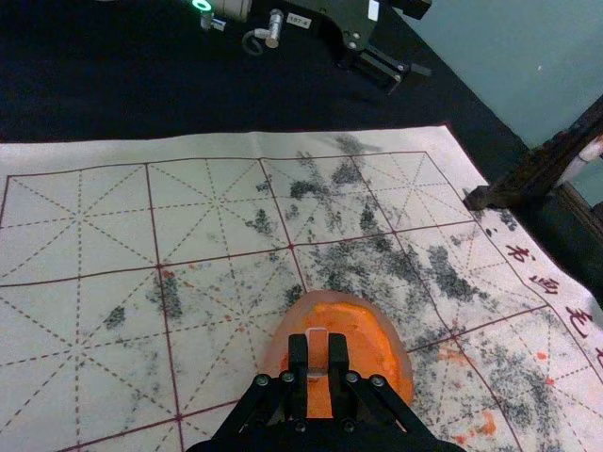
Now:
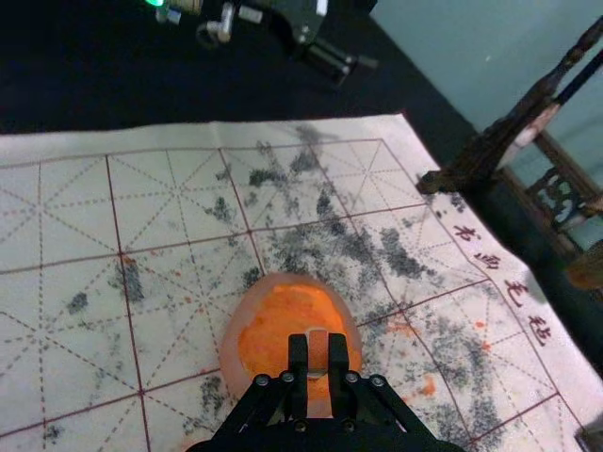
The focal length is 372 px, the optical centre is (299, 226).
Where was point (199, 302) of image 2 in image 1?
[239, 321]
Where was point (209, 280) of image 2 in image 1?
[250, 297]
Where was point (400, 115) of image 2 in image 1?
[444, 127]
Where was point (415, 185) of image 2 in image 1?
[463, 201]
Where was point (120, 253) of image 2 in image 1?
[158, 266]
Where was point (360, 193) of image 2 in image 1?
[405, 208]
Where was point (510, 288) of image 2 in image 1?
[572, 316]
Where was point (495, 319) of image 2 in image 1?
[558, 351]
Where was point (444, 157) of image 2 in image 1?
[492, 172]
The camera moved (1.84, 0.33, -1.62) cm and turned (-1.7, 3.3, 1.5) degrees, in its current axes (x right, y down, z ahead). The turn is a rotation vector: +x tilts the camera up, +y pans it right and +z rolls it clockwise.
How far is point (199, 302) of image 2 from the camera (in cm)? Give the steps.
In image 1: (239, 321)
Lens distortion: small
With the camera's turn undone = (239, 321) rotated by (1.7, -3.3, -1.5) degrees = (220, 312)
Disparity in x = 220 − 199 = 21 px
Pixels from centre = 220 − 299 = -79 px
Depth = (focal length × move right − pixels from centre × move ahead) / disparity = (372 × 1.84 − (-79) × (-1.62)) / 21 = (684.48 − 127.98) / 21 = 556.5 / 21 = 26.5 cm
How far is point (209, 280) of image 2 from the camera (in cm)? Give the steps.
In image 1: (250, 297)
Lens distortion: small
With the camera's turn undone = (250, 297) rotated by (1.7, -3.3, -1.5) degrees = (230, 288)
Disparity in x = 230 − 209 = 21 px
Pixels from centre = 230 − 299 = -69 px
Depth = (focal length × move right − pixels from centre × move ahead) / disparity = (372 × 1.84 − (-69) × (-1.62)) / 21 = (684.48 − 111.78) / 21 = 572.7 / 21 = 27.3 cm
